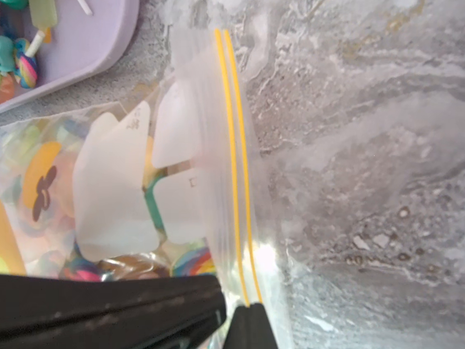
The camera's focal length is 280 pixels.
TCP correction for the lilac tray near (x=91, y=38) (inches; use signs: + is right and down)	-3.2, -3.0
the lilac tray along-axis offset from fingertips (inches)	3.6
